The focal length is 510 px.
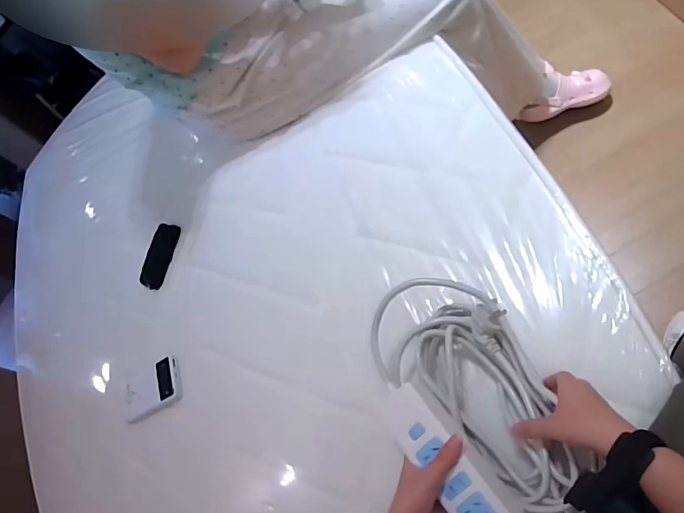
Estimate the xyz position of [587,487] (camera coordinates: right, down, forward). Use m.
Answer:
(0.196, 0.191, 0.348)

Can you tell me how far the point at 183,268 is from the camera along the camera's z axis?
2.623 feet

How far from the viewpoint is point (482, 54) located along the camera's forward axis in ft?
2.699

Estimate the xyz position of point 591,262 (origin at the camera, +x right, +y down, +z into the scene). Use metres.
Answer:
(0.272, 0.003, 0.507)

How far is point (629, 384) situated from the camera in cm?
44.3

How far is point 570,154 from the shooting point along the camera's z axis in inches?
41.54

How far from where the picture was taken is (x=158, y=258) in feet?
2.706

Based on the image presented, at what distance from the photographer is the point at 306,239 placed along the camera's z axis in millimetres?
693

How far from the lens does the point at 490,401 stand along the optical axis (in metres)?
0.491

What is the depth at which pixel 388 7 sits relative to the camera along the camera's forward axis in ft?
2.416

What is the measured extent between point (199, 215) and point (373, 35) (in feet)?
1.298

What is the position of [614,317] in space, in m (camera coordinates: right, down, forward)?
(0.286, 0.061, 0.474)

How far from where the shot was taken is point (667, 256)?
0.925m
